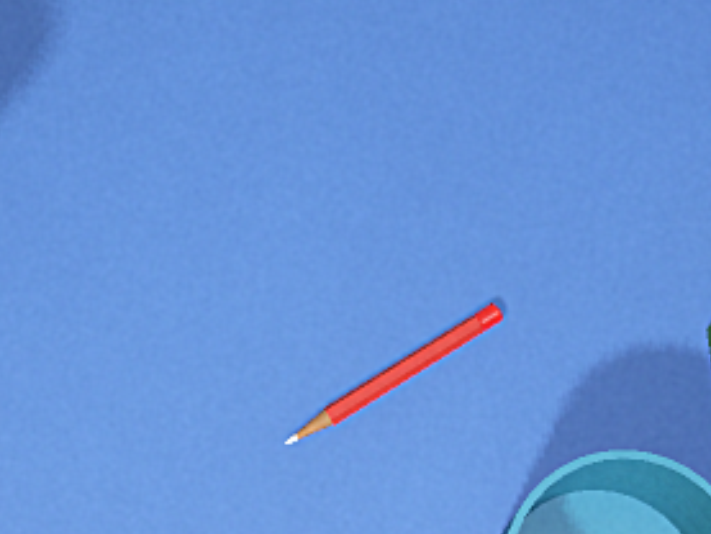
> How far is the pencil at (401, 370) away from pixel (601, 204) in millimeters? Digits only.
114
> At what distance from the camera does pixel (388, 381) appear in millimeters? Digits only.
676
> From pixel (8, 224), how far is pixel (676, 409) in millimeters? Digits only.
287
